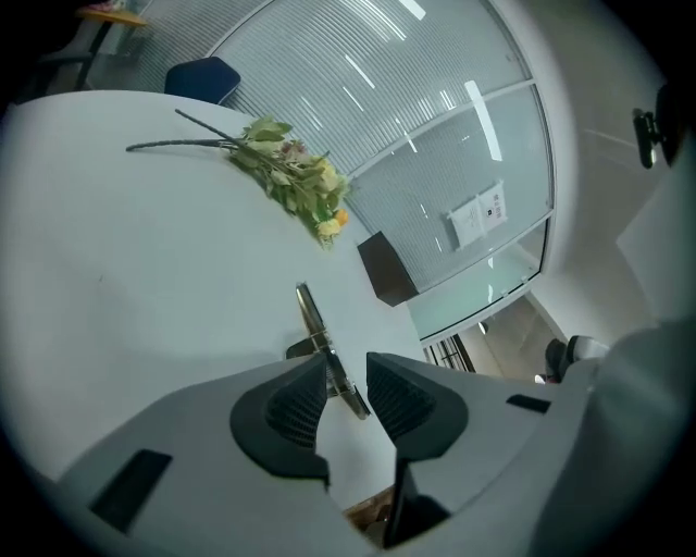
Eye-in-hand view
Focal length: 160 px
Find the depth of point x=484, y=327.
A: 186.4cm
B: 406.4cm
B
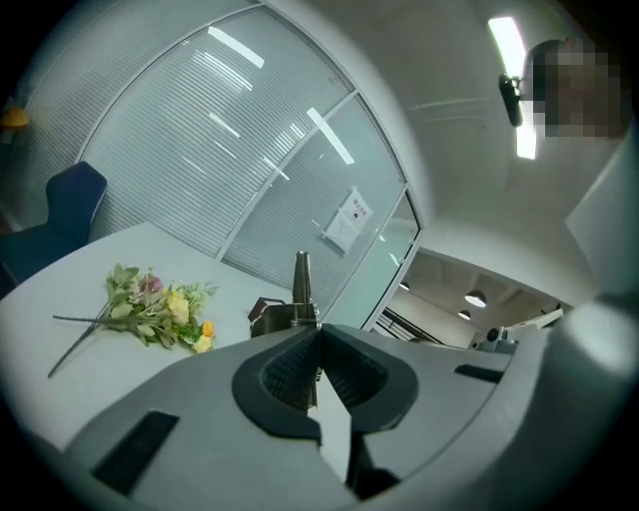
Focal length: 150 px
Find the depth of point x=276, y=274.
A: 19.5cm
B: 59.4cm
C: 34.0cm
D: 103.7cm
D
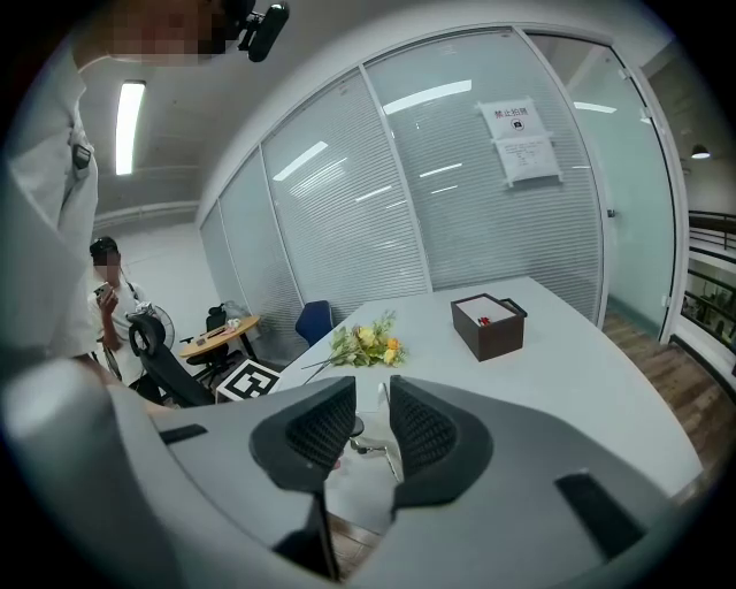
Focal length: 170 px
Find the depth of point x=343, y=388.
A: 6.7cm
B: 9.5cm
B
